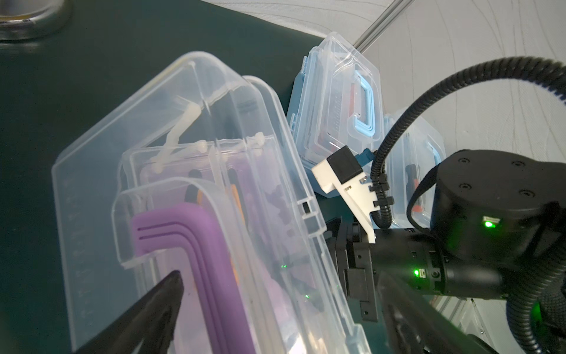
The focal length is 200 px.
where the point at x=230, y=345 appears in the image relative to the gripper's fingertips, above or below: below
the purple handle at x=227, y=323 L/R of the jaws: left
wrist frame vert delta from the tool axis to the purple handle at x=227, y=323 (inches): 0.3 down
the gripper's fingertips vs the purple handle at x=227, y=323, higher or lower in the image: higher
